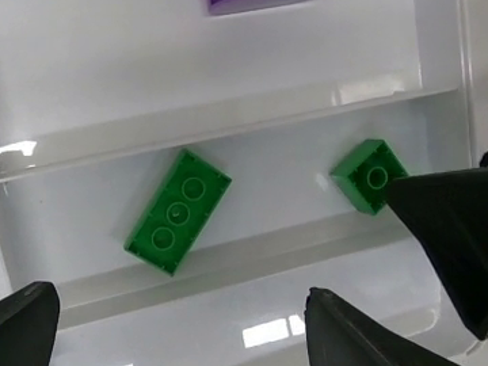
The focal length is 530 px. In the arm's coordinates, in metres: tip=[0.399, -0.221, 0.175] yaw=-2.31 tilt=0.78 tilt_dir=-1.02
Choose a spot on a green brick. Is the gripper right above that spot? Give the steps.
Green brick: pixel (163, 237)
Spot straight below the gripper: (114, 229)
Gap right in the picture ≈ 0.025 m
Gap up in the picture ≈ -0.004 m
Picture right, in the arm's axes = (cos(yaw), sin(yaw)) = (cos(-2.31), sin(-2.31)) = (-0.674, -0.739)
Picture up, in the arm's axes = (-sin(yaw), cos(yaw)) = (0.739, -0.674)
Move = gap right * picture right + gap up * picture up = 0.025 * (-0.674, -0.739) + (-0.004) * (0.739, -0.674) = (-0.020, -0.016) m
Goal = tip + move = (0.399, -0.221) + (-0.020, -0.016) = (0.379, -0.237) m
Distance to move = sqrt((-0.020)^2 + (-0.016)^2) = 0.026 m
Lined up (within 0.02 m)? 0.026 >= 0.02, so no
